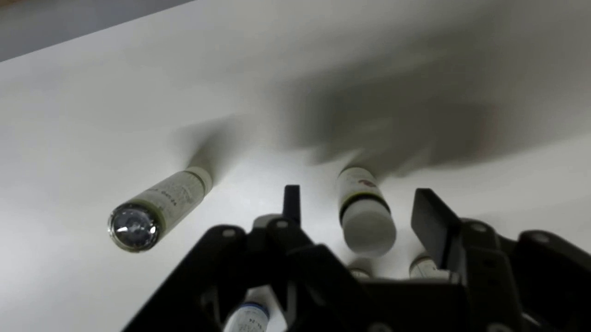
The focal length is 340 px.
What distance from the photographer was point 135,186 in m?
0.23

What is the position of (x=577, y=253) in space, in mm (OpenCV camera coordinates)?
(89, 27, 108)

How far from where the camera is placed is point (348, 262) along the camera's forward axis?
8.96 inches

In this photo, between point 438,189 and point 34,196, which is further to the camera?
point 34,196

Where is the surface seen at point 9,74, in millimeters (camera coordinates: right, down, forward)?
(-186, -61, 219)

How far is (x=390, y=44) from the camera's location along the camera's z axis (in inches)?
7.65

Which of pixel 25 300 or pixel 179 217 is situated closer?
pixel 179 217

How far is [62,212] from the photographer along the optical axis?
239 millimetres

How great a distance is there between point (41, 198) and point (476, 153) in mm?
291

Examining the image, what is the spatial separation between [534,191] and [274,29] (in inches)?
7.27

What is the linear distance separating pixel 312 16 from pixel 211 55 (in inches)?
2.52

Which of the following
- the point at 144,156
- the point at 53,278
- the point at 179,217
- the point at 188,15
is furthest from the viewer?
the point at 53,278

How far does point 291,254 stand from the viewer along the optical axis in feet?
0.33

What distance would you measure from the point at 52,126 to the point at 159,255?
0.366 feet

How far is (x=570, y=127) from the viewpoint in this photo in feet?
0.64

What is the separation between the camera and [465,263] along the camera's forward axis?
95 mm

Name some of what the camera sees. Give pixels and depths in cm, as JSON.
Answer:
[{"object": "bottle", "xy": [365, 209], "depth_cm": 14.3}]

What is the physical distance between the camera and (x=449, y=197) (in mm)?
212
